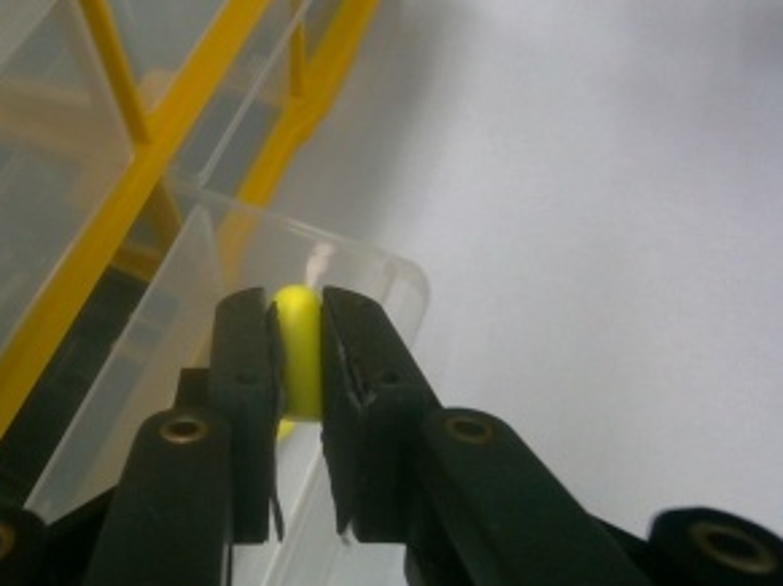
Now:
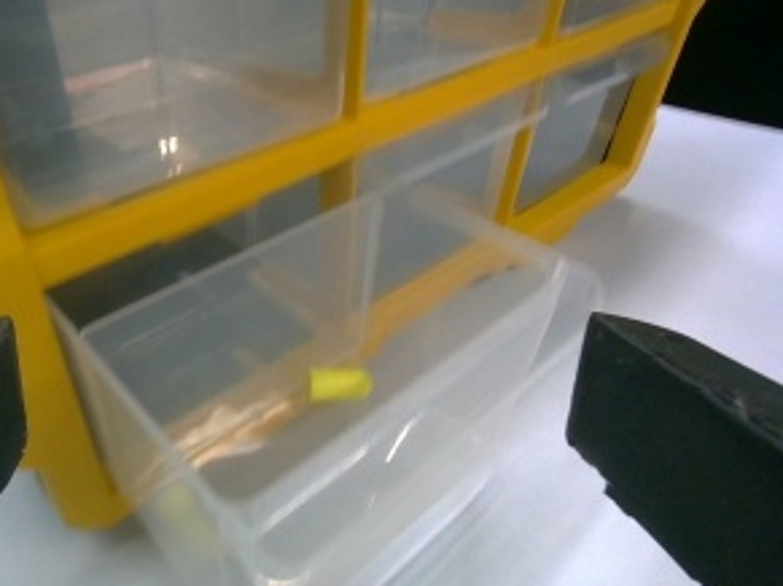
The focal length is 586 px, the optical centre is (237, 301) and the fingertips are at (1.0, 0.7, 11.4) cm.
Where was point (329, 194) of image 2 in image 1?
[161, 226]
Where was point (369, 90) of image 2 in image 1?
[149, 101]
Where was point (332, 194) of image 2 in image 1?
[163, 224]
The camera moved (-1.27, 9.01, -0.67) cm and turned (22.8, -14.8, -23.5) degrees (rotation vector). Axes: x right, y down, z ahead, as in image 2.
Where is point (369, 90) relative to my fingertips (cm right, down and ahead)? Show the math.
Same point in image 1: (149, 101)
Lens distortion: small
Corrected for the turn = (149, 101) rotated by (-22.8, 14.8, 23.5) degrees = (336, 349)
Shift in y = 349 - 90 = 259 px
Pixels from centre = 349 - 301 = 48 px
Depth = (focal length * move down - pixels from centre * move ahead) / shift = (586 * 9.01 - 48 * (-0.67)) / 259 = (5279.86 - (-32.16)) / 259 = 5312.02 / 259 = 20.5 cm
Right of the camera = (x - centre x) * depth / focal length = (369 - 237) * 20.5 / 586 = 4.6 cm
Down from the camera = (y - centre y) * depth / focal length = (90 - 301) * 20.5 / 586 = -7.4 cm
Offset = (right, down, depth) - fingertips = (4.6, -7.4, 20.5) - (1.0, 0.7, 11.4) = (3.6, -8.1, 9.1) cm
If I closed now, would that point be between the fingertips? no
